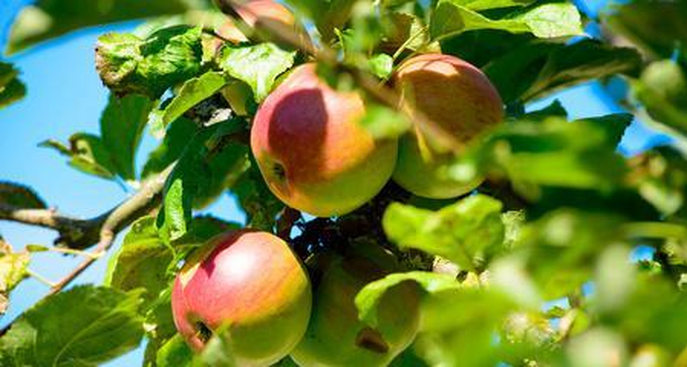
Q1. how far apart the apple seen at 319,147 and the point at 680,32
A1. 281 mm

Q2. How far does the point at 309,86 lie from the point of view of this shot?
A2. 754 mm

Q3. How far off is the apple seen at 319,147 from whoever took this picture?
A3. 749 mm

Q4. Which is closer to the camera if you compare the point at 218,279 and the point at 680,32?
A4. The point at 680,32

Q5. If you stretched a string from the point at 680,106 straight to the point at 309,86, how long would it be?
A5. 277 mm

Q6. Work out how far the point at 680,106 is from the camera's viewpoint.
A6. 514 mm

